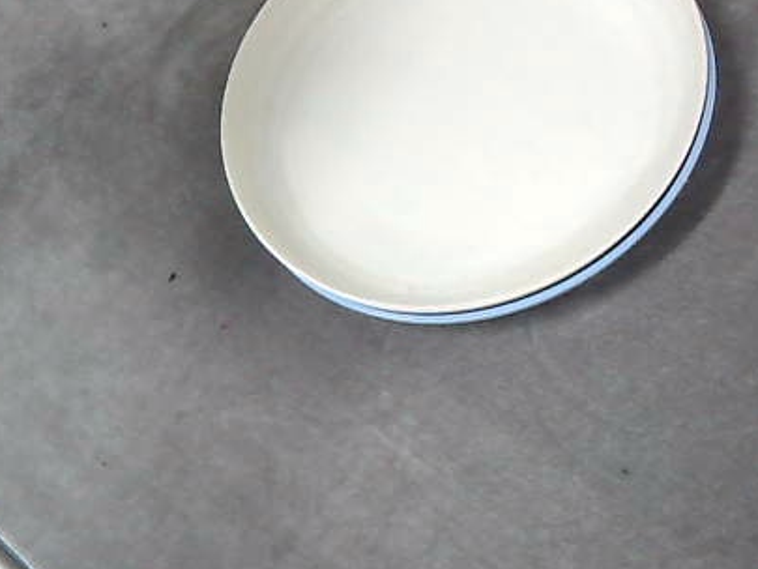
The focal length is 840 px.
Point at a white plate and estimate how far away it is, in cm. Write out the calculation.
Position in the image: (450, 130)
Edges: (221, 137), (695, 137)
Size in the image = 695 - 221 = 474 px
Actual size: about 20.2 cm
Depth = focal length * actual size / size in the image = 840 * 20.2 / 474 = 35.8 cm
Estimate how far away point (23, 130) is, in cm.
49.1
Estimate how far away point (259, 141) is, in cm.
41.2
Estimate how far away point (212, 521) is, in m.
0.37
